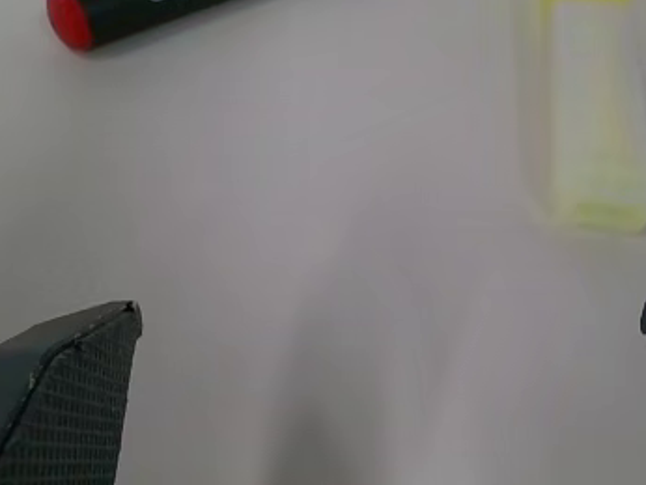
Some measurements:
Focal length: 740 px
Does point x=477, y=256 fall at a range of less than 40 cm from the camera?
Yes
Can you tell how far point x=64, y=396 is from the camera?
7.4 cm
Range to point x=529, y=213?
18.0 cm
Is point x=622, y=180 less than 8 cm from the camera?
No
Camera-to-point x=480, y=316 range?
16.0 cm
